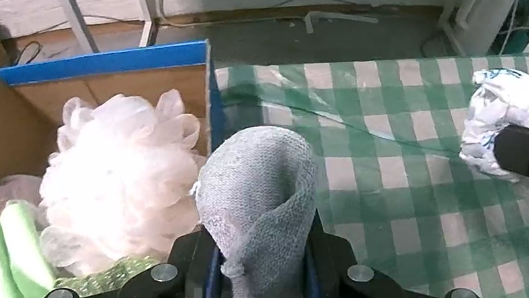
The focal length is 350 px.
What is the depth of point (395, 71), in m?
0.387
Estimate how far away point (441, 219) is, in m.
0.307
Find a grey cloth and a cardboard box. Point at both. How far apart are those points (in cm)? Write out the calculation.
Grey cloth: pixel (256, 184), depth: about 9.1 cm
Cardboard box: pixel (14, 135), depth: about 28.5 cm
Offset in the image plane: about 24.5 cm
Depth offset = 28.5 - 9.1 = 19.4 cm
Straight-line distance = sqrt(offset in the image plane^2 + depth offset^2) = sqrt(24.5^2 + 19.4^2) = 31.3 cm
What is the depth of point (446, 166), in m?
0.339
